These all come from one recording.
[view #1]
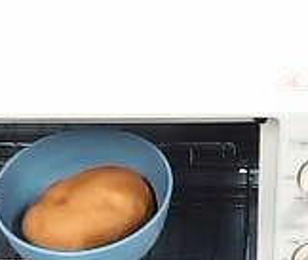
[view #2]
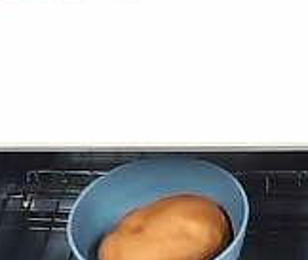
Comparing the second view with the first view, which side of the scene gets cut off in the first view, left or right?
left
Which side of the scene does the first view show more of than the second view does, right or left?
right
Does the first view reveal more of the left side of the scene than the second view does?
no
